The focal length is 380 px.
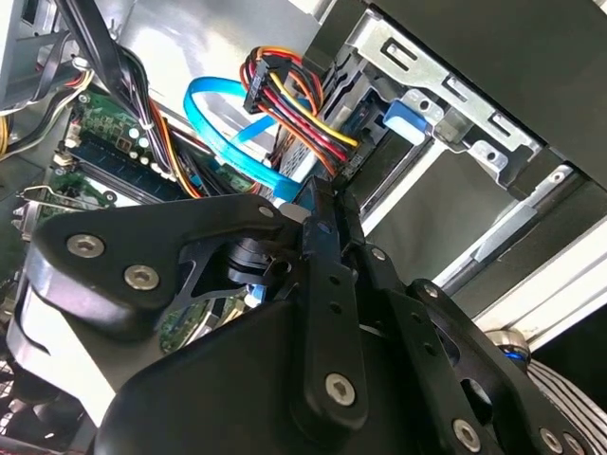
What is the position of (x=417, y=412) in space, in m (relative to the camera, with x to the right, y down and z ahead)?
(0.023, 0.037, 0.073)

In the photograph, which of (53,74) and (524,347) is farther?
(524,347)

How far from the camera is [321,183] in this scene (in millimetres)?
157

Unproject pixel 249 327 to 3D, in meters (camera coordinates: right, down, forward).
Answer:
(-0.011, 0.022, 0.079)

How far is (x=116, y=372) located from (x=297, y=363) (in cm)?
3.2

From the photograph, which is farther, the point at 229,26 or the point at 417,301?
the point at 229,26

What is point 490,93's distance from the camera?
12.2 centimetres

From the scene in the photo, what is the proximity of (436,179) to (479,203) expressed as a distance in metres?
0.072

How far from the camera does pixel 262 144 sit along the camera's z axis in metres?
0.300

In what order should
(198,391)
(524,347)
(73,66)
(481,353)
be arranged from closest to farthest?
(198,391) < (481,353) < (73,66) < (524,347)

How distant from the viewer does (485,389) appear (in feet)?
0.321

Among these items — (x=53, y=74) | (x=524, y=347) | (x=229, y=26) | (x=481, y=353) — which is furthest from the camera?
(x=524, y=347)

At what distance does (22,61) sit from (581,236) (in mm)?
461

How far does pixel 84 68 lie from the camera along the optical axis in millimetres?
245

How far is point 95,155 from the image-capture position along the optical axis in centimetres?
28.5

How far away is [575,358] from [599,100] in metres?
0.731

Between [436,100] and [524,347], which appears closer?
[436,100]

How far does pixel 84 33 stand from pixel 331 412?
0.184m

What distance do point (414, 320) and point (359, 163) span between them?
78 millimetres

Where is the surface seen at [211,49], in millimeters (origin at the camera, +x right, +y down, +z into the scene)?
(-67, -131, 279)

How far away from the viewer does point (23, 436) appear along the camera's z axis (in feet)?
0.933

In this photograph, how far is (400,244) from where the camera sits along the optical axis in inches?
10.20

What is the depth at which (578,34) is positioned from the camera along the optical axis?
113 millimetres
